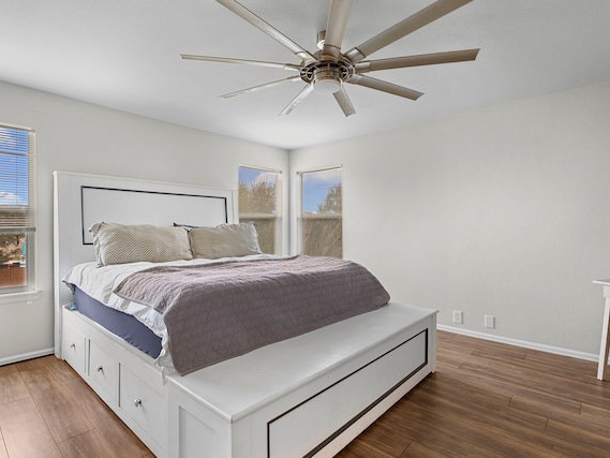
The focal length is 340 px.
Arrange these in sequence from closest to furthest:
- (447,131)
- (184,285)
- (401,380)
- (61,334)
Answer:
1. (184,285)
2. (401,380)
3. (61,334)
4. (447,131)

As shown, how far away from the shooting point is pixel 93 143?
3216 millimetres

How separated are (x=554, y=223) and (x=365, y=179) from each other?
2.03m

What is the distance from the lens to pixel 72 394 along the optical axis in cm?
222

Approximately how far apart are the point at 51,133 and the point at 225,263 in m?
2.00

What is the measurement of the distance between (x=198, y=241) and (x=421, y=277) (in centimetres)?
249

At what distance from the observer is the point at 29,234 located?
286cm

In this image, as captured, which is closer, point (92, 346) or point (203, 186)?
point (92, 346)

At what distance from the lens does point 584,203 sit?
9.84 ft

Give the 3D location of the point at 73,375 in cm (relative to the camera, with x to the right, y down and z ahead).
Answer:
(-176, 111, 251)

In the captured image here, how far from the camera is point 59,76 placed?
261cm

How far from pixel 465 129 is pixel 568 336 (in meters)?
2.14

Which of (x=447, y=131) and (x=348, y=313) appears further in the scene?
(x=447, y=131)

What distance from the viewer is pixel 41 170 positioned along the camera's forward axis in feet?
9.50

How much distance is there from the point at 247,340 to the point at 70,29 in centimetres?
211

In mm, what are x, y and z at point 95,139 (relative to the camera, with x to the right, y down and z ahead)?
(-2042, -868, 3230)

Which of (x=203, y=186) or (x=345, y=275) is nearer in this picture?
(x=345, y=275)

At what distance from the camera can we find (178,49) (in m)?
2.25

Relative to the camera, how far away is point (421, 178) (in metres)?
3.93

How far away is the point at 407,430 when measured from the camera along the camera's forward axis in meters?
1.93

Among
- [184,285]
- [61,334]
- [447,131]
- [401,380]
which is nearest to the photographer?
[184,285]

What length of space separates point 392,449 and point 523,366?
1.71m

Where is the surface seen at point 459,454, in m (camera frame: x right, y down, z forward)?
(0.77, 1.13, 1.74)
